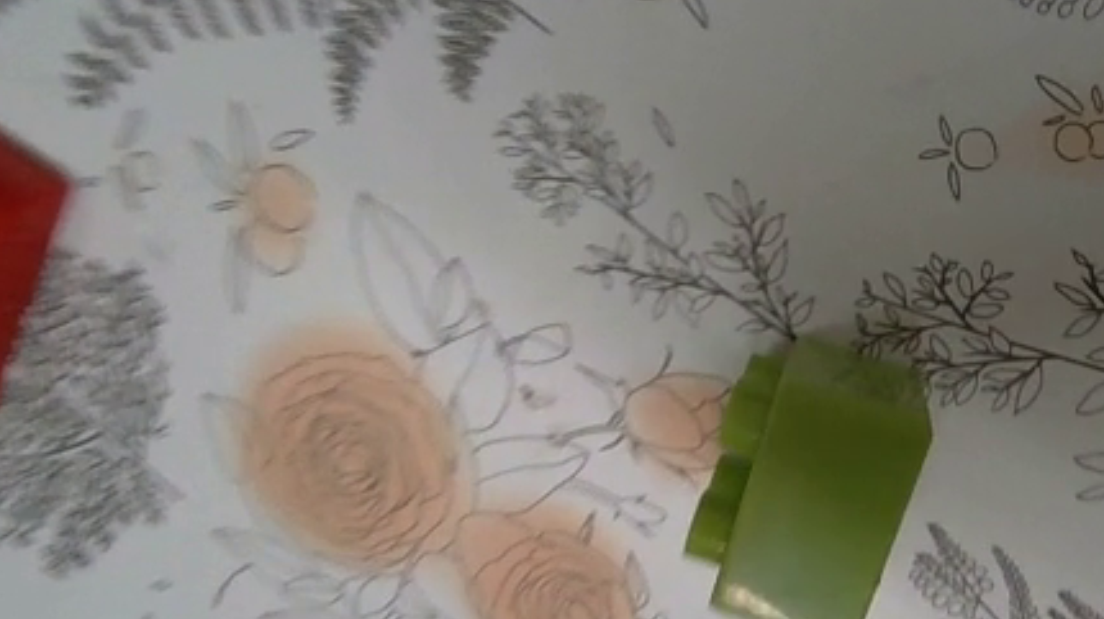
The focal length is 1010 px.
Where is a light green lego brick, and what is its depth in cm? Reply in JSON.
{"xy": [825, 430], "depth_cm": 12.0}
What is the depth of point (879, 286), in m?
0.145
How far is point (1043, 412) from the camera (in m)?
0.145
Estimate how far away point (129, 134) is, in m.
0.159
